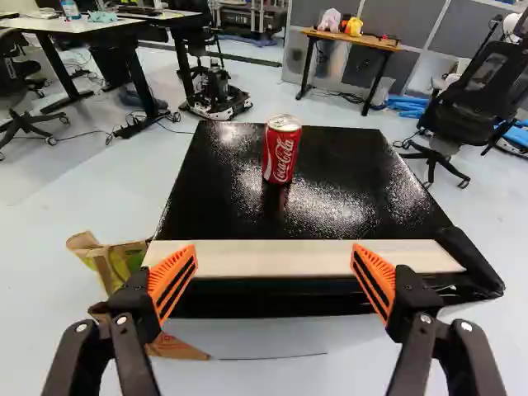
Query: For my lab report, what is the width of the red can located at <281, 139>?
1. 3.6 cm 2. 8.8 cm 3. 5.6 cm
Result: 3
Query: how long is the thing, the red can located at <281, 139>
1. 65.3 cm 2. 11.1 cm 3. 36.2 cm 4. 20.1 cm
Result: 2
Query: Estimate the distance from the camera to the red can located at <281, 139>.
1. 13.3 cm 2. 28.8 cm
Result: 2
